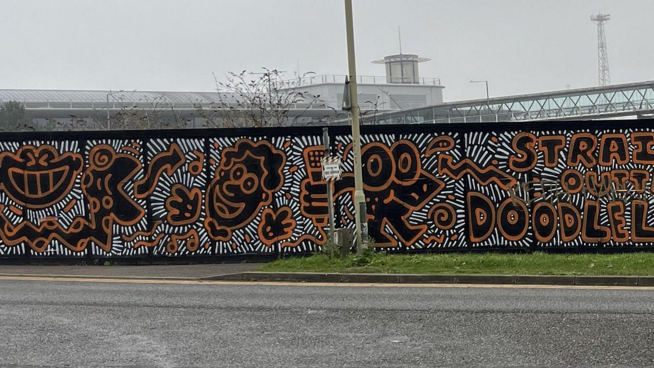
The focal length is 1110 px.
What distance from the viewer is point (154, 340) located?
10656mm

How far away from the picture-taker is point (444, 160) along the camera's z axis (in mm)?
19246

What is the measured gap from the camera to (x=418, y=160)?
63.7 ft

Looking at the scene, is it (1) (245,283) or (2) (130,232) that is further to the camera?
(2) (130,232)

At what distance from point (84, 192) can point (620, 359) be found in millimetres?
13716

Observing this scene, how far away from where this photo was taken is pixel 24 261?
2096 centimetres

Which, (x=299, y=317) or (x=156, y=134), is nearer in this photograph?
(x=299, y=317)

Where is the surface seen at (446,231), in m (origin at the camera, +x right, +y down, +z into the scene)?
(2.07, 0.84, 19.23)

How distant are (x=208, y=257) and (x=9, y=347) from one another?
31.4 feet

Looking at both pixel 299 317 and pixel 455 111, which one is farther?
pixel 455 111

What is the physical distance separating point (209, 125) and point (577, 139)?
101 ft

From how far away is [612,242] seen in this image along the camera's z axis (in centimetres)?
1860

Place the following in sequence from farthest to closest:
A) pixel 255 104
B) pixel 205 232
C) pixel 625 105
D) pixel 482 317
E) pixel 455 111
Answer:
pixel 455 111 → pixel 625 105 → pixel 255 104 → pixel 205 232 → pixel 482 317

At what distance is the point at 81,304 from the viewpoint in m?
13.8

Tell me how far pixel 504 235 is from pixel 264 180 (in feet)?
14.4

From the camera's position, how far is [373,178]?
64.6ft

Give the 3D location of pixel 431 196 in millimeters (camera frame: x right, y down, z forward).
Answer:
(1816, 214, 19313)

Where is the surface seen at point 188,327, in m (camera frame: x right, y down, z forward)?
(-1.39, 1.45, 11.51)

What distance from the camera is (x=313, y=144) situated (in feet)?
64.9

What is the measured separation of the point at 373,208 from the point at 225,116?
21294 mm

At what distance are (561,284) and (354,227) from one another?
5.08 metres

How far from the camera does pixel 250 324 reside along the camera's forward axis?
11.5 metres

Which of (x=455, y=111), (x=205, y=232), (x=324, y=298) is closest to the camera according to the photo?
(x=324, y=298)
